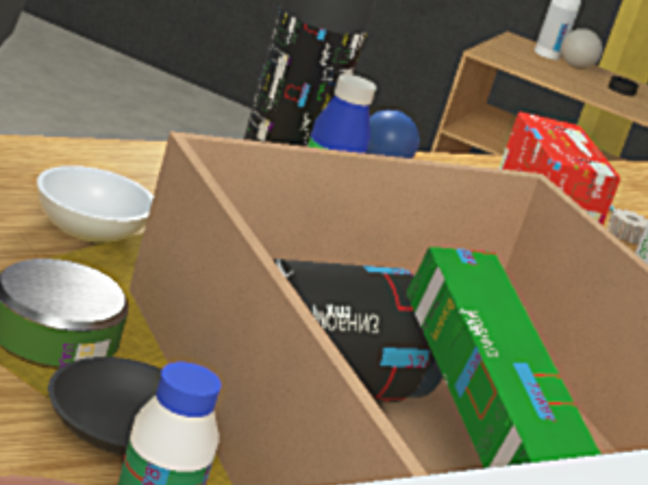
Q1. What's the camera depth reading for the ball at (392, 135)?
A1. 132.6cm

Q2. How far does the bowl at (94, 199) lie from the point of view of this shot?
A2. 108.8cm

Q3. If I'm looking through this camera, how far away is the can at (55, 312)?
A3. 86.6cm

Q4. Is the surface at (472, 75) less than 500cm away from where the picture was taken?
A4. yes

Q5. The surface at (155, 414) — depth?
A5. 71.3cm

